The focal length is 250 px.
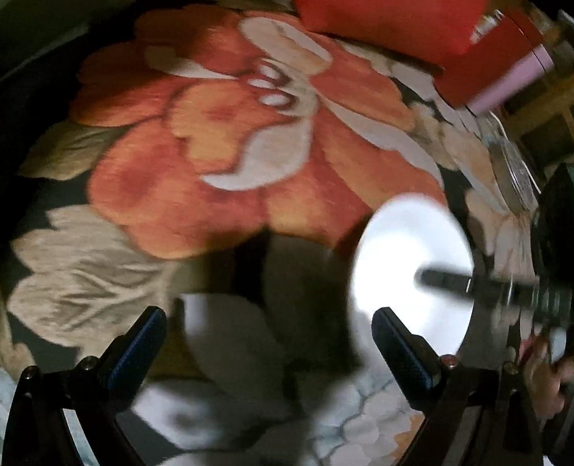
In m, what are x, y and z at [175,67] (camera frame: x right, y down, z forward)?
(-0.092, -0.142, 0.164)

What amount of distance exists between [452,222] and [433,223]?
16 millimetres

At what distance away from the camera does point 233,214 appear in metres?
0.154

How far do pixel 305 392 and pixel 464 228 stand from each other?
0.764 ft

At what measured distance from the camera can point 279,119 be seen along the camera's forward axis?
18.2 cm

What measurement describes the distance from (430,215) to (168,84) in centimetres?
22.6

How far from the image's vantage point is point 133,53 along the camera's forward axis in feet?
0.504

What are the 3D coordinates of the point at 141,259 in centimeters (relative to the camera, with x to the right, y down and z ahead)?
(-8.5, 1.5, 13.0)

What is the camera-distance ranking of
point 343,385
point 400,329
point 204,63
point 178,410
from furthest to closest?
point 204,63 → point 343,385 → point 178,410 → point 400,329

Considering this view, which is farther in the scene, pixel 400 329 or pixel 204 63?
pixel 204 63

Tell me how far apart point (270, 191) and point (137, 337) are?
0.394 feet

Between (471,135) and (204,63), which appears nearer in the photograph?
(204,63)

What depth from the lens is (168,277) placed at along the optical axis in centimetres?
13.3

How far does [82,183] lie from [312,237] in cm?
16.3

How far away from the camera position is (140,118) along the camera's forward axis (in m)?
0.146

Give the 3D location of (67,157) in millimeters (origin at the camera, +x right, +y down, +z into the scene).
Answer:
(-156, -56, 122)

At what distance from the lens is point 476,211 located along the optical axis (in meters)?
0.249

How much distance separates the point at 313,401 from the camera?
14.2cm

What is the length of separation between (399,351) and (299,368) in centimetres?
8.3

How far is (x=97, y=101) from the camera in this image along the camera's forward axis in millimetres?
136

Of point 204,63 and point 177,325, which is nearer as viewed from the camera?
point 177,325

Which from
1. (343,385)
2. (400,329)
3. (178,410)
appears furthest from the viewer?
(343,385)

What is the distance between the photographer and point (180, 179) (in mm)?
148
